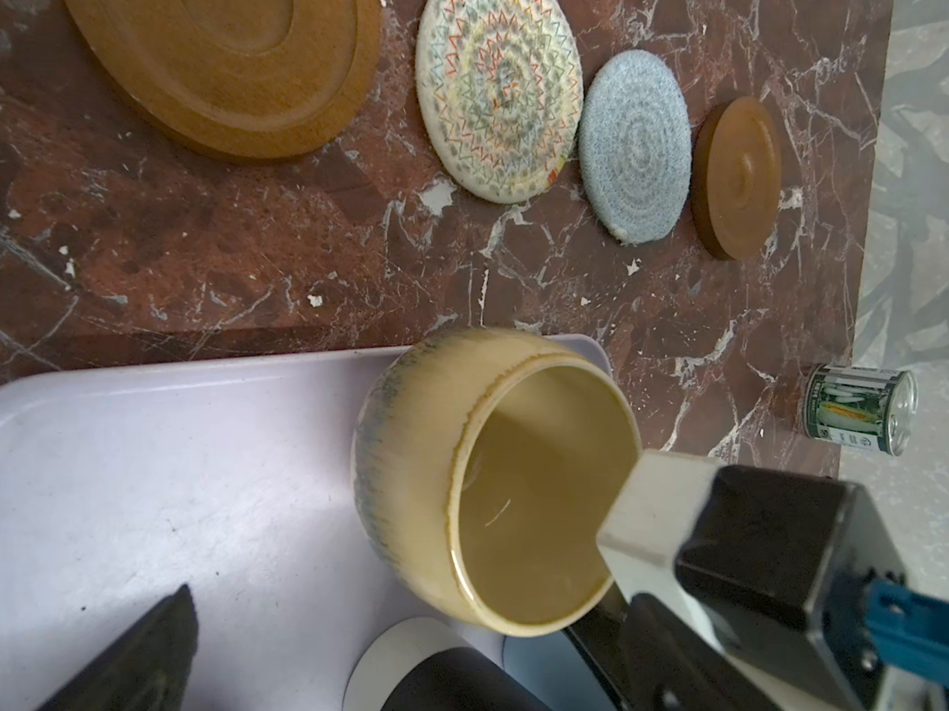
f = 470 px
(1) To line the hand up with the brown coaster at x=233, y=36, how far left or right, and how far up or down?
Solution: left: 6.3 centimetres, up: 10.9 centimetres
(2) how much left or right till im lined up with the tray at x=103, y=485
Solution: left: 10.6 centimetres
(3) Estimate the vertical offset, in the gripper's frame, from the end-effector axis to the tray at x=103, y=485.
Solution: down: 2.4 centimetres
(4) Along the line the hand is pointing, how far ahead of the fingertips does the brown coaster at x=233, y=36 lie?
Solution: around 13.6 centimetres
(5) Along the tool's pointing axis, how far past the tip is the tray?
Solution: around 6.4 centimetres
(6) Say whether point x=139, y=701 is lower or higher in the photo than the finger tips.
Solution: lower
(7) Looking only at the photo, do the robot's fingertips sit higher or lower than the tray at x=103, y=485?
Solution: lower
